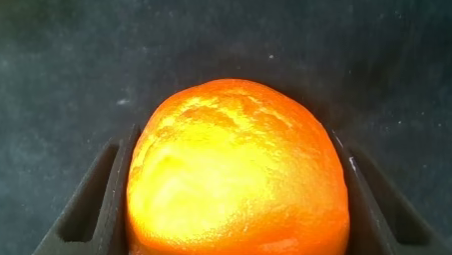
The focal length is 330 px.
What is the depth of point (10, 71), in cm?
12.2
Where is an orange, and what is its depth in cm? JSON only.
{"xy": [238, 196], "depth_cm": 8.1}
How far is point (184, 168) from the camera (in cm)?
8.6
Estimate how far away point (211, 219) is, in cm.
8.2
